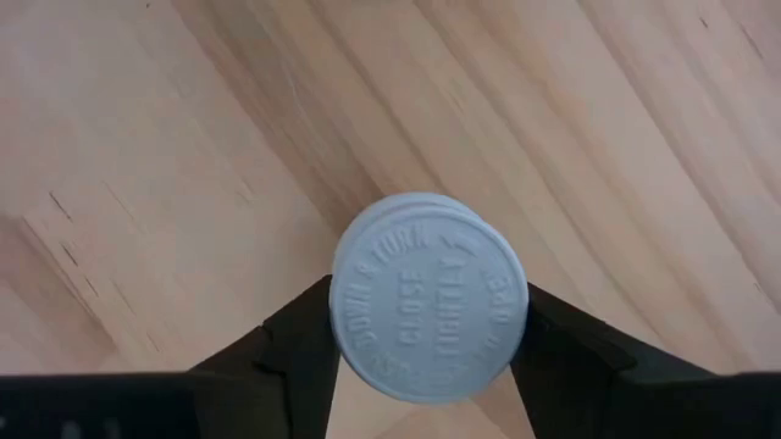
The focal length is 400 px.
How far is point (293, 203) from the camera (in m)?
0.177
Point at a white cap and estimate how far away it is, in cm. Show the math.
Location: (430, 292)
Edges: (331, 288), (526, 308)
Span in pixels = √((526 - 331)² + (308 - 288)²) = 196 px
True span ≈ 4.3 cm
Distance = focal length × true span / span in pixels = 400 × 4.3 / 196 = 8.8 cm
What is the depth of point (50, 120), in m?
0.172
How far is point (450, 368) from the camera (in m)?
0.087
